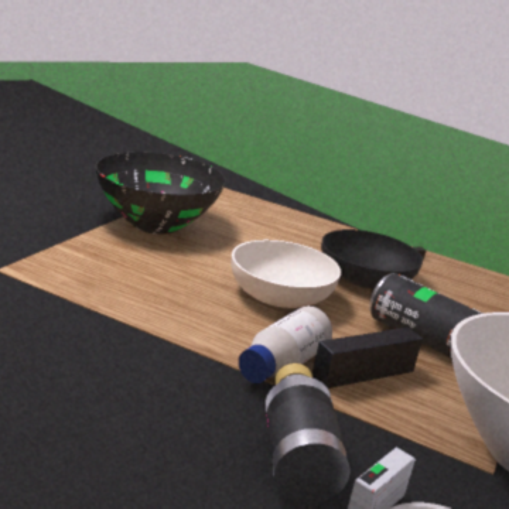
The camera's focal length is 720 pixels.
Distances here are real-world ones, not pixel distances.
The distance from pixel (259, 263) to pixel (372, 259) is 160 mm.
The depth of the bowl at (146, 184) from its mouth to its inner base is 63 mm.
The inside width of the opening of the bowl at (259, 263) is 112 mm.
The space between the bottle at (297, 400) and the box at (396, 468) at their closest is 9 mm.
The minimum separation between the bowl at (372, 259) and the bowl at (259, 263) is 12 mm.
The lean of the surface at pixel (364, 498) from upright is 0°.
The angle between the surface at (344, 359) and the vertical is 1°.
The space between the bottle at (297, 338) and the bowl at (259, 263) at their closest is 35 mm.
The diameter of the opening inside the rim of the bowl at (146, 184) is 156 mm.
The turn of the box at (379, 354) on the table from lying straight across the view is 29°.
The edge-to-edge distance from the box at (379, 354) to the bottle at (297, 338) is 6 mm.
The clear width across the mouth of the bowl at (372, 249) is 116 mm.
